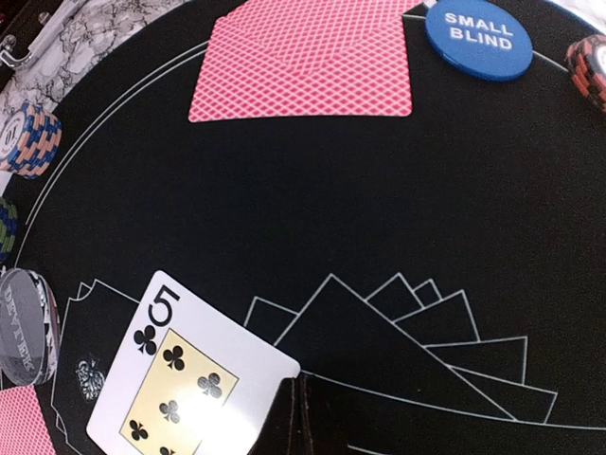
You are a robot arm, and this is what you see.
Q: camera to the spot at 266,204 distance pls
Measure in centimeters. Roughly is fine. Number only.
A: 11
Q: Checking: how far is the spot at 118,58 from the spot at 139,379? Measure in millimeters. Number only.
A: 164
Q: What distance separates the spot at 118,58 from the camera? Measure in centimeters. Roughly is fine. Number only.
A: 15
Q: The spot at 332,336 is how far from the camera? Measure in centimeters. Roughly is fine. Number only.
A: 10
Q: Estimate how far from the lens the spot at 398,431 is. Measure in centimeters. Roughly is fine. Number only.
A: 9
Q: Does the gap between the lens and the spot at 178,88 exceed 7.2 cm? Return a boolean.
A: true
